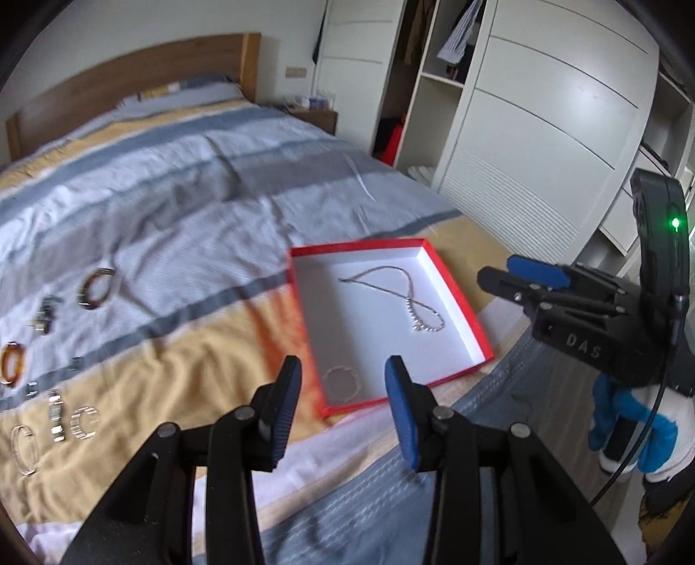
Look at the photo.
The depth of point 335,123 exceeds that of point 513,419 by 1369 mm.
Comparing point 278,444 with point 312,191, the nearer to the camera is point 278,444.
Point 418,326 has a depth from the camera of 330 mm.
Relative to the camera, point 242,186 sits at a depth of 476 mm.
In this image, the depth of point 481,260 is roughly 432 mm.
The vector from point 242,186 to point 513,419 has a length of 591 mm.
